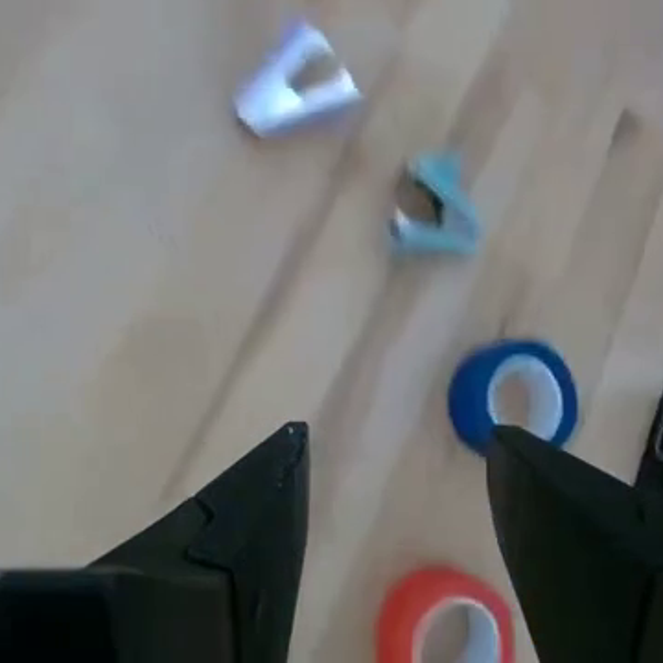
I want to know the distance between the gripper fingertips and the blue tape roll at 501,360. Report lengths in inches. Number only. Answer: 7.5
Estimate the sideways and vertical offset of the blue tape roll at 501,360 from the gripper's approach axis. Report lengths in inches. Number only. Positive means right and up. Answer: [2.6, -2.1]
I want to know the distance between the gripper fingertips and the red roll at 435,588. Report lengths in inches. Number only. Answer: 7.3
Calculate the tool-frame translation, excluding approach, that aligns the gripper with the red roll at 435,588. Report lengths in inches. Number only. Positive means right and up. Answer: [1.3, -5.6]
